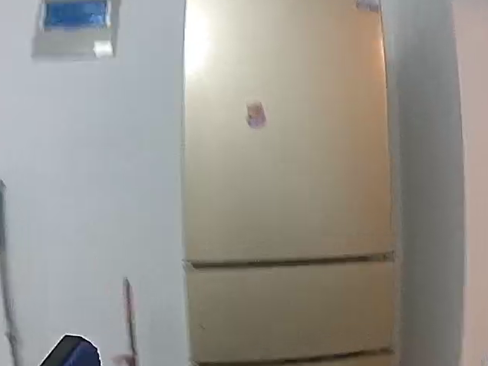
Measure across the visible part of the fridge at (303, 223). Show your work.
True size ≈ 50.7 cm
Edges: (184, 229), (391, 219)
Size in pixels = sqrt((391 - 184)^2 + (229 - 219)^2) = 207 px
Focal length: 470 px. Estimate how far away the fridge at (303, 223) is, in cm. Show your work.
Depth = focal length * true size / size in pixels = 470 * 50.7 / 207 = 115.1 cm
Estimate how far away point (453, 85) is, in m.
1.331
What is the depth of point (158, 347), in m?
1.531
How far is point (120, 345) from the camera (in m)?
1.506
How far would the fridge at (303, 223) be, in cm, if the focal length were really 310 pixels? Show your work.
Depth = focal length * true size / size in pixels = 310 * 50.7 / 207 = 75.9 cm
